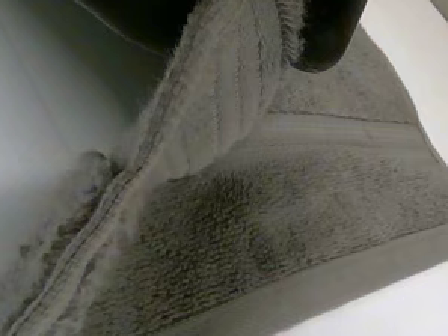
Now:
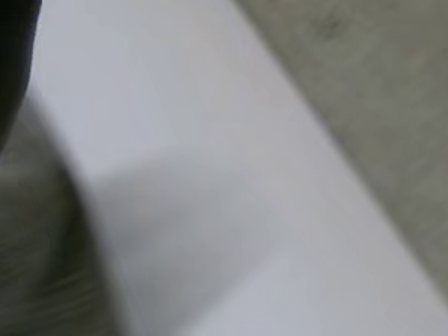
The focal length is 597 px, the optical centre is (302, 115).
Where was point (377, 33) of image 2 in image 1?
out of view
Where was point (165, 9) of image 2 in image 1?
[408, 37]
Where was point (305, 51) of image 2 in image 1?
out of view
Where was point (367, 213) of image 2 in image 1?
out of view
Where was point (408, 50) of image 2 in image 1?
out of view
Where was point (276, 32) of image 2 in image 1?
out of view
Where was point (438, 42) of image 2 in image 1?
out of view
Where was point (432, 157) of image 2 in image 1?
out of view
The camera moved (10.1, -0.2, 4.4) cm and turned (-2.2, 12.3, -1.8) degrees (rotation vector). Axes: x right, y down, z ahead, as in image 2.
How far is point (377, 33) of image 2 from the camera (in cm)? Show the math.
Match in image 1: out of view, so can't triangulate
Depth ~ 61.3 cm
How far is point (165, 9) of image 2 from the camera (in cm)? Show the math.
Match in image 1: (408, 37)
Lens distortion: small
With the camera's turn undone = (408, 37) rotated by (2.2, -12.3, 1.8) degrees = (282, 16)
Parallax in x = 282 - 165 = 117 px
Pixels from centre = 282 - 302 = -20 px
Depth = (focal length * move right - pixels from centre * move ahead) / parallax = (597 * 10.1 - (-20) * 4.4) / 117 = (6029.7 - (-88)) / 117 = 6117.7 / 117 = 52.3 cm
